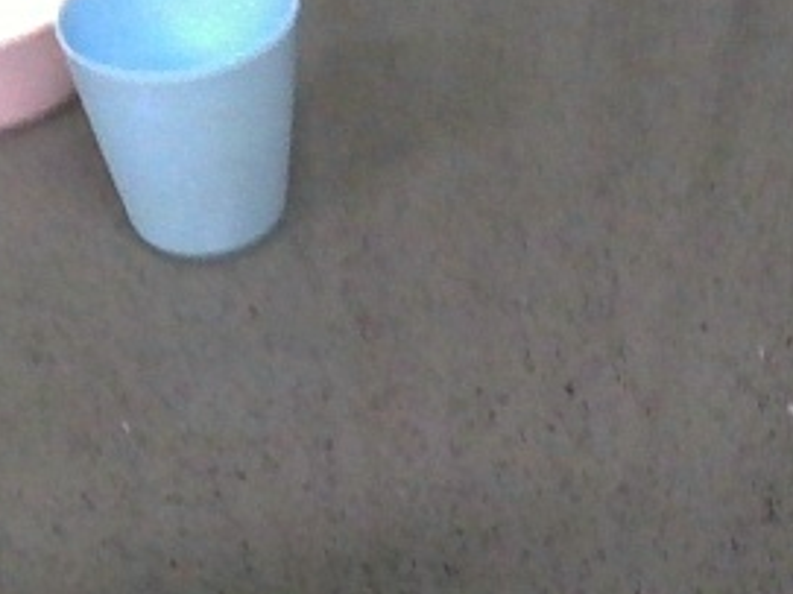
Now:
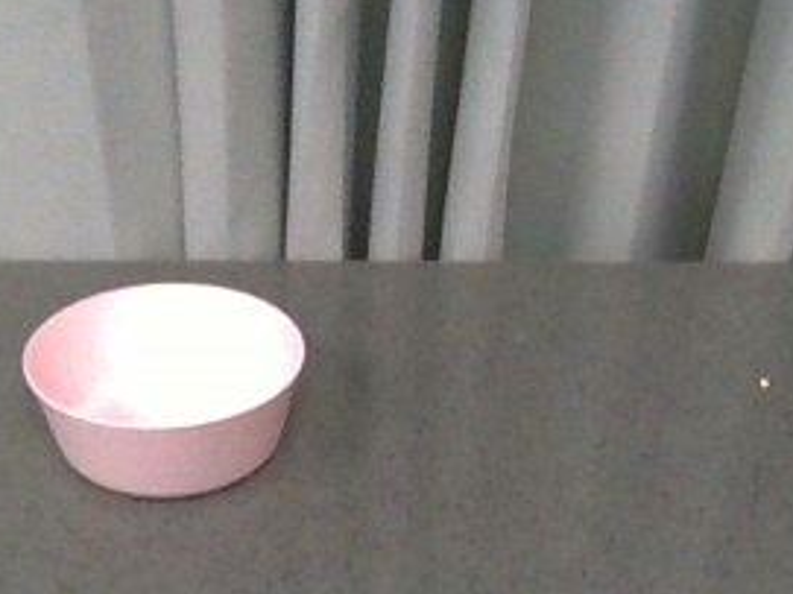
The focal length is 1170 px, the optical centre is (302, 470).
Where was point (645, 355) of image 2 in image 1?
out of view
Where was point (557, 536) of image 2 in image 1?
[392, 110]
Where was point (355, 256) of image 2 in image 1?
out of view
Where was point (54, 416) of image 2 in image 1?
out of view
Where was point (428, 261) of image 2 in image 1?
out of view
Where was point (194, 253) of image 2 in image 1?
out of view
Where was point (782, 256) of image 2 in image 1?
out of view
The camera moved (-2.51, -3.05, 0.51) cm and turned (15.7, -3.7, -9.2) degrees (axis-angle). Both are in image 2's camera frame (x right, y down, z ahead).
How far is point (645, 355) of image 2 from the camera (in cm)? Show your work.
Match in image 1: out of view, so can't triangulate
Depth ≈ 58.7 cm
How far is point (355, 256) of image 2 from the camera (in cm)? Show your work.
Match in image 1: out of view, so can't triangulate
Depth ≈ 68.8 cm
